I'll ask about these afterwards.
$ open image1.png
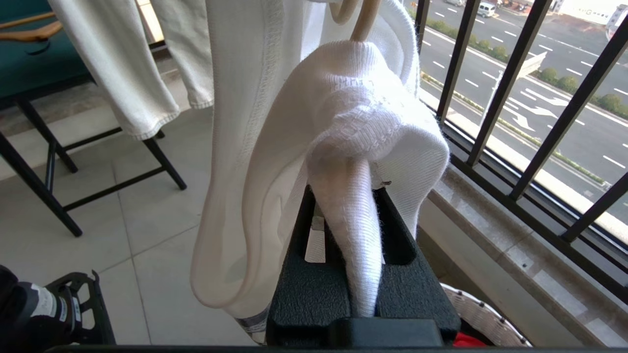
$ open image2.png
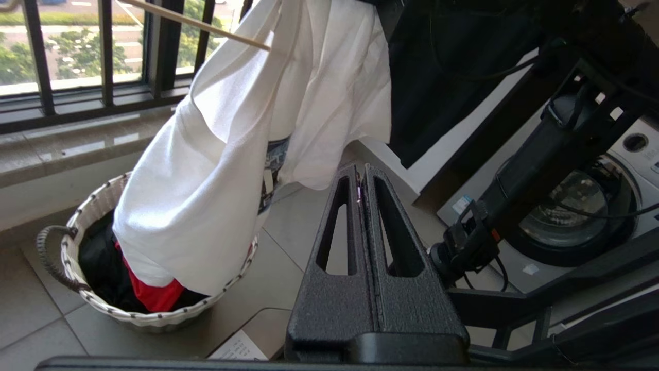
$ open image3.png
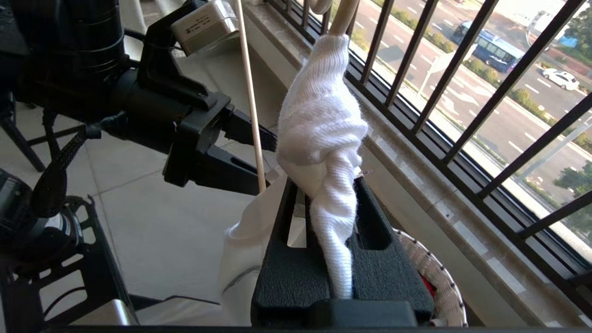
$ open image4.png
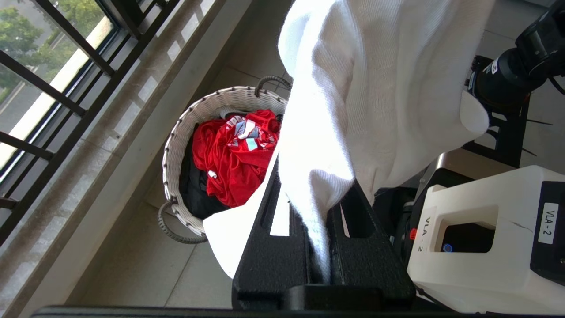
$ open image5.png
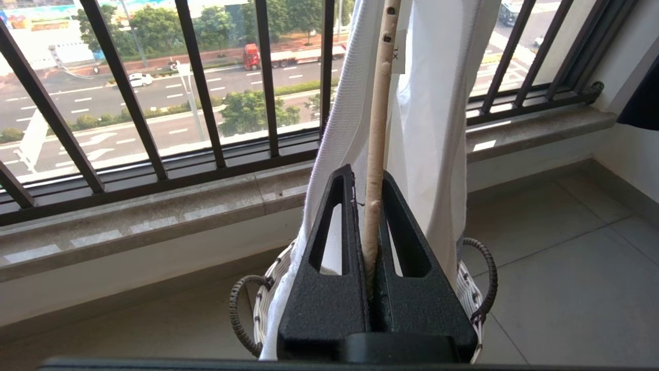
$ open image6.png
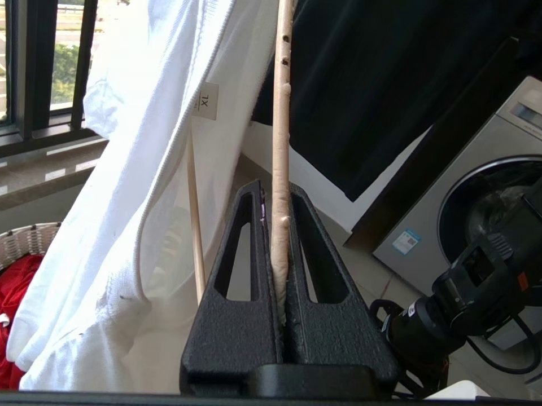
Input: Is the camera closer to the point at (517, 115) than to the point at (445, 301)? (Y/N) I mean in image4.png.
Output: N
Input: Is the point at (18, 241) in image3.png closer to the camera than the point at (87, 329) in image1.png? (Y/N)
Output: Y
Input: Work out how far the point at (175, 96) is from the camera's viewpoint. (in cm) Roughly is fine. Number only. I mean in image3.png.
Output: 24
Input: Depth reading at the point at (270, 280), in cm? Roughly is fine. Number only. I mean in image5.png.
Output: 60
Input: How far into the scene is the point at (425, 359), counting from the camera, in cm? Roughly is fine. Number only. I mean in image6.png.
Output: 57
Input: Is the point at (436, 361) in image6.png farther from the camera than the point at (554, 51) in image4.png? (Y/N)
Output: Y
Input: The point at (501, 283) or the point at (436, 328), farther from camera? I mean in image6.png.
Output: point at (436, 328)
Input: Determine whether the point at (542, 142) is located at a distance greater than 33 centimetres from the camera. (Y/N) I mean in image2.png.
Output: Y
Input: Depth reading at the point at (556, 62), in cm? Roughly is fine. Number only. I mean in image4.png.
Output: 44
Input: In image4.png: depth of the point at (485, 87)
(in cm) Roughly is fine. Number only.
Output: 55
